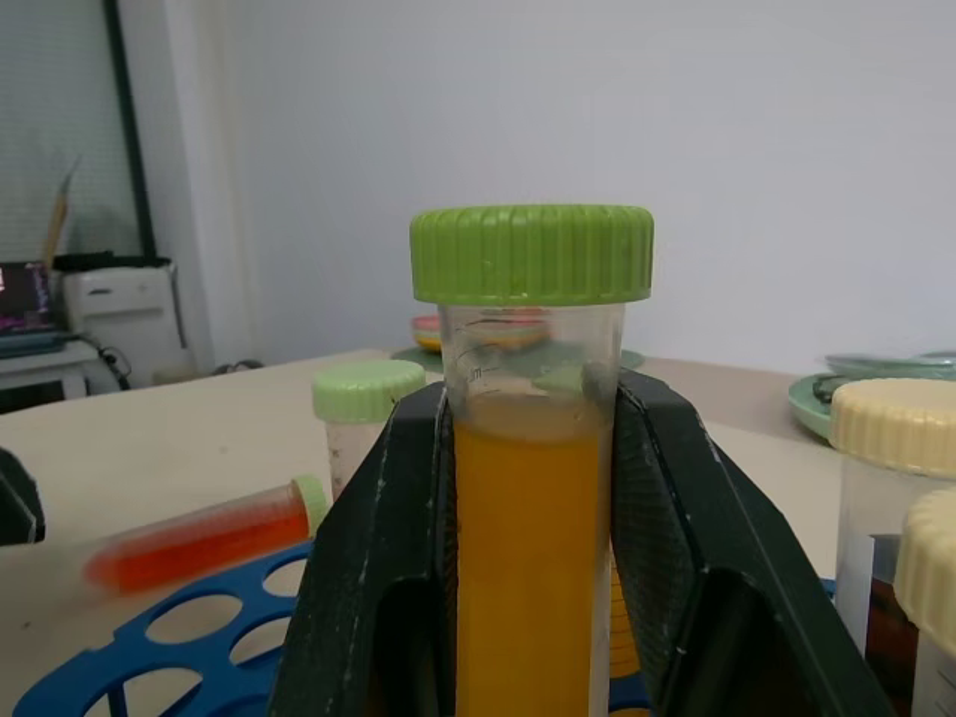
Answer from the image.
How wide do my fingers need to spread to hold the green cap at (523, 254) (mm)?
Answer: 12
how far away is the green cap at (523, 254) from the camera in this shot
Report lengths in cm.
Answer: 7.0
